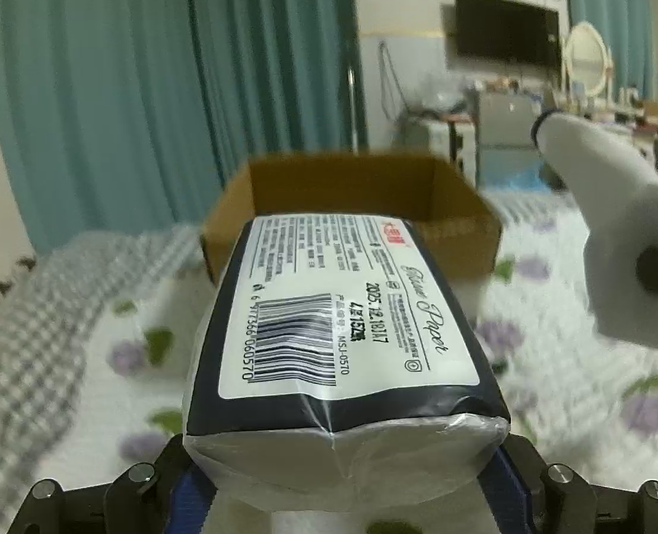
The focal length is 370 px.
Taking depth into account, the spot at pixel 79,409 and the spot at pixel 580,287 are 0.50 metres apart.
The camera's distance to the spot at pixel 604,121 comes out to 1.63 metres.
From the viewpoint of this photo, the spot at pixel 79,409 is 0.24 metres away.
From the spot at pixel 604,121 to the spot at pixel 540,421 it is 2.31 metres.
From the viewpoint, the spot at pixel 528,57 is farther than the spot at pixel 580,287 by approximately 1.41 metres.
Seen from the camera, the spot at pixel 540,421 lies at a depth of 0.21 metres.
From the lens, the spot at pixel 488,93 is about 1.57 metres away.
